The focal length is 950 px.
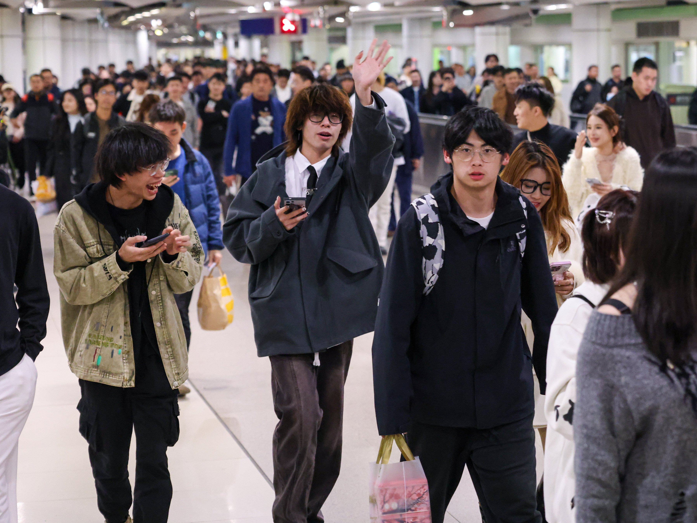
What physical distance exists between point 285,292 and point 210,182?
2.12 meters

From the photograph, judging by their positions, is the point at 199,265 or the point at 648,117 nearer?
the point at 199,265

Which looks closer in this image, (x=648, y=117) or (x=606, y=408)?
(x=606, y=408)

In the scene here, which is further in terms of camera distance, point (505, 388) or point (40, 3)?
point (40, 3)

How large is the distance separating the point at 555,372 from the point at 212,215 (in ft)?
11.5

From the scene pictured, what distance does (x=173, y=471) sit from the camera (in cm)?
502

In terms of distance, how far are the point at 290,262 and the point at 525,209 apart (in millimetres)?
1054

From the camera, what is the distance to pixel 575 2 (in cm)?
2798

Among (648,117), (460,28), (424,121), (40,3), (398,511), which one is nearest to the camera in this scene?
(398,511)

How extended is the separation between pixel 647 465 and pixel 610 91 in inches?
777

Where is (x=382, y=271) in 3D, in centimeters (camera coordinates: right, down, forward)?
(14, 4, 397)

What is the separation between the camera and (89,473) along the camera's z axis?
5000 mm

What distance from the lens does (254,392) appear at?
6283 millimetres

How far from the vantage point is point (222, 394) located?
626cm

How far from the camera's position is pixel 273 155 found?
4085 millimetres

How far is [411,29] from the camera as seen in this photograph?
41.1 metres

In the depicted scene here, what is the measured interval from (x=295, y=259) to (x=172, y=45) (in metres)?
76.8

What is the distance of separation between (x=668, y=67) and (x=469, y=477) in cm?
2853

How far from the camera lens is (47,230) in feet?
41.8

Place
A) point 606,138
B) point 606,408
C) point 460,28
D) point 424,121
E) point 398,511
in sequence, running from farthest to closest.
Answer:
point 460,28 > point 424,121 > point 606,138 > point 398,511 > point 606,408

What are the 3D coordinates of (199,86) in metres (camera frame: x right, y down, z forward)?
(-2.97, -3.49, 18.90)

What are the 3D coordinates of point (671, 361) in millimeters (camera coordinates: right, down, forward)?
(648, 200, 1896)

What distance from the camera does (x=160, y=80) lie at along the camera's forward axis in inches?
649
